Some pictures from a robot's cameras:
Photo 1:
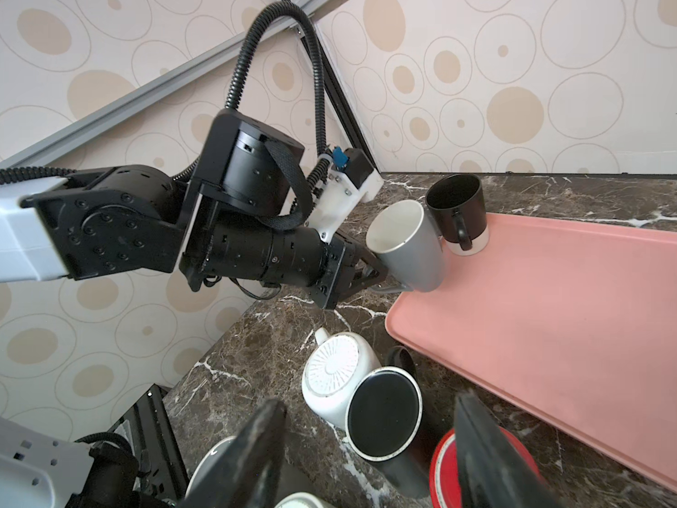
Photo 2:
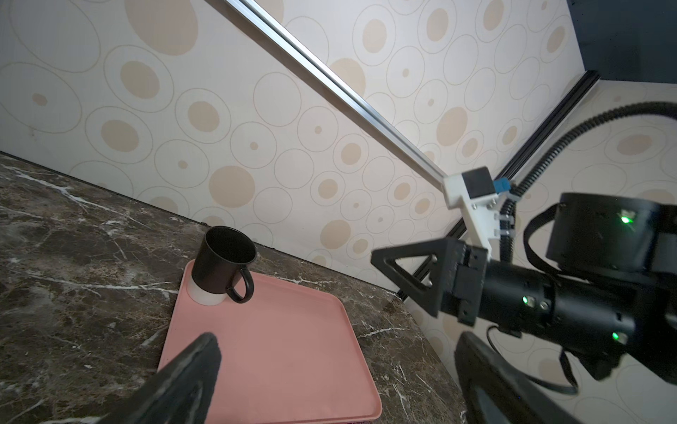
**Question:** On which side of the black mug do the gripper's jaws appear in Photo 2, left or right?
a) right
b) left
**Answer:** a

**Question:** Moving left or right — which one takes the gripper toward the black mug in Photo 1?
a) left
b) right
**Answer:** b

